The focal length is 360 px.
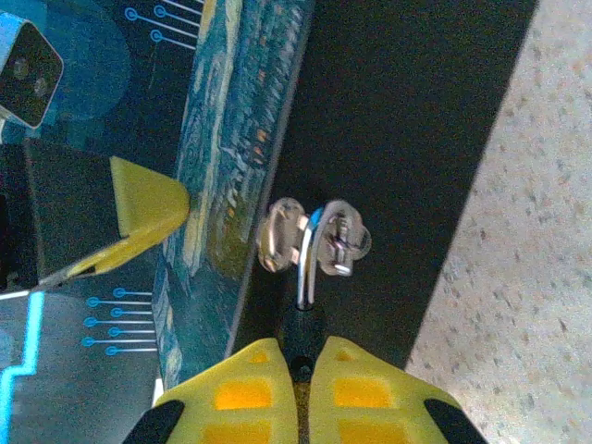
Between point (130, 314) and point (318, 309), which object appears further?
point (130, 314)

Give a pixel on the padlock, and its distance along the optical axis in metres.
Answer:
[301,331], 0.089 metres

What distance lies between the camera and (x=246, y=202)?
11.3 cm

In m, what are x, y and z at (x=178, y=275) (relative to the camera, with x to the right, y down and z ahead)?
(-0.065, 0.027, 0.197)

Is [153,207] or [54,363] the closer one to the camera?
[153,207]

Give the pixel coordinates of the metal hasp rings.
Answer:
(280, 234)

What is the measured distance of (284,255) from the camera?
101 mm

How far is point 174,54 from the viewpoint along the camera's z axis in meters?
0.582

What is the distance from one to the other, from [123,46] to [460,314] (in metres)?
0.610

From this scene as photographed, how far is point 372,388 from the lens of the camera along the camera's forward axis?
7.1 cm

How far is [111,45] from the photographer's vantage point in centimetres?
54.2

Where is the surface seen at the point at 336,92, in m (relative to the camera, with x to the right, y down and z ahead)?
(0.011, -0.039, 0.104)

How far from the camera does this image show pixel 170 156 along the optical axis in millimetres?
614

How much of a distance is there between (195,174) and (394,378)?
0.491ft

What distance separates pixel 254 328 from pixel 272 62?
8.1cm

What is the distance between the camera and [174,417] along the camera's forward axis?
0.058 m

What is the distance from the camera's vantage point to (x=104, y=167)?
15.2 cm

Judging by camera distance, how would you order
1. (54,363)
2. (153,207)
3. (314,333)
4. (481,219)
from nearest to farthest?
1. (314,333)
2. (481,219)
3. (153,207)
4. (54,363)

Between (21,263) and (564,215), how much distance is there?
20.1 cm
